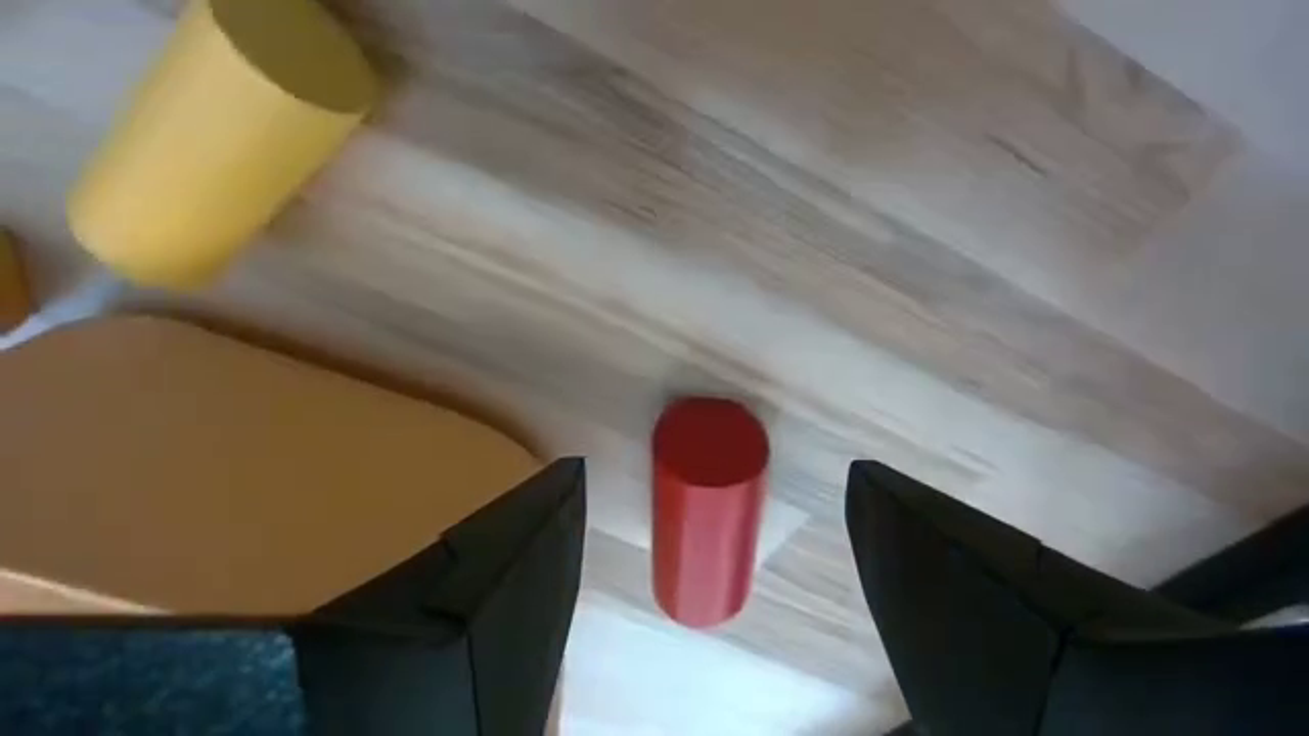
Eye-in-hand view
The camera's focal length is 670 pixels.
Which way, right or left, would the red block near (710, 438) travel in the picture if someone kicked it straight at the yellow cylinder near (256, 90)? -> left
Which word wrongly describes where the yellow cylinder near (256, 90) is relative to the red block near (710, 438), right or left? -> right
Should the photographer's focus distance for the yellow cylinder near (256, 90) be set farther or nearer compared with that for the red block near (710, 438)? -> nearer
